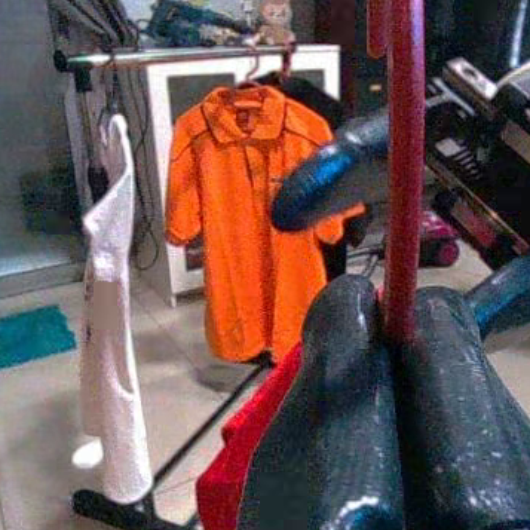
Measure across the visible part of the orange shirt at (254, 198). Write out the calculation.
Physical size ≈ 61.7 cm
Edges: (254, 88), (254, 355)
Size in pixels = 355 - 88 = 267 px
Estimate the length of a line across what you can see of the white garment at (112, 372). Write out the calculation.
Physical size ≈ 61.4 cm
Edges: (99, 145), (120, 502)
Size in pixels = √((120 - 99)² + (502 - 145)²) = 358 px
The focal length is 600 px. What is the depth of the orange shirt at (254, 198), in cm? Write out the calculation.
Depth = focal length · physical size / size in pixels = 600 · 61.7 / 267 = 138.7 cm
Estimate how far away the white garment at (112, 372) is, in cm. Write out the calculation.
Depth = focal length · physical size / size in pixels = 600 · 61.4 / 358 = 102.9 cm
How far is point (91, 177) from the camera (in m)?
0.954
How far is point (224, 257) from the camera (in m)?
1.352
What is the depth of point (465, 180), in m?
0.198
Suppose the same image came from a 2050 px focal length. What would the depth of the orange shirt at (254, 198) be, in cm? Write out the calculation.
Depth = focal length · physical size / size in pixels = 2050 · 61.7 / 267 = 473.7 cm
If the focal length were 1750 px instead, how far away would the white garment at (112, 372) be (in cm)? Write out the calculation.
Depth = focal length · physical size / size in pixels = 1750 · 61.4 / 358 = 300.1 cm
